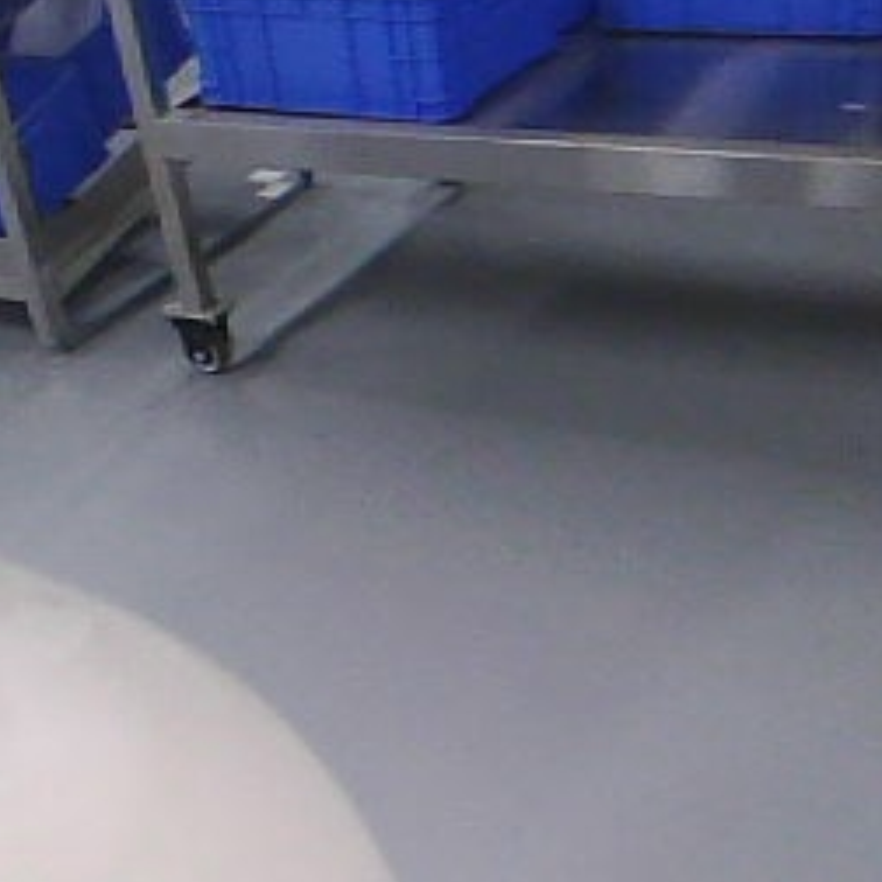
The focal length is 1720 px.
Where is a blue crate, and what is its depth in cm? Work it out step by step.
Position in the image: (383, 19)
Edge pixels: (186, 12), (553, 22)
Size in the image = √((553 - 186)² + (22 - 12)²) = 367 px
Real size ≈ 47.1 cm
Distance from the camera = focal length × real size / size in the image = 1720 × 47.1 / 367 = 220.7 cm
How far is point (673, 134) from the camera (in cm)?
194.6
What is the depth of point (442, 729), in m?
1.738
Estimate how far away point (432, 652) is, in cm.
184.7
